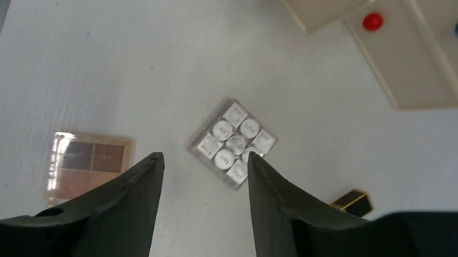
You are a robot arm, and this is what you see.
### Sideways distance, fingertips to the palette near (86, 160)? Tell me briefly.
Should be 113 mm left.

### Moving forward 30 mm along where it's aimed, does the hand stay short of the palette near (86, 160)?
Yep.

